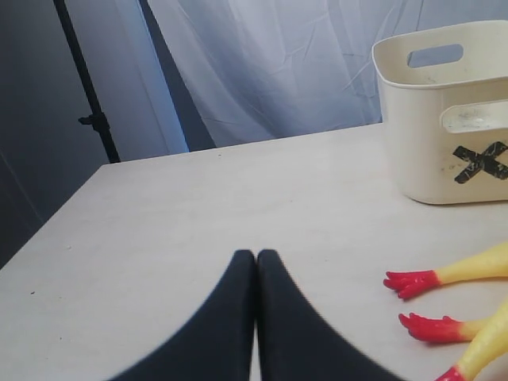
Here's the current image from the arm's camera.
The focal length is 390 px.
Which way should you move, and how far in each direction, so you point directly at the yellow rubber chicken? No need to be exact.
Go 152 mm right and 117 mm down.

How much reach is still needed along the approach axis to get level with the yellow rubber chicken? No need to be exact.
105 mm in the pointing direction.

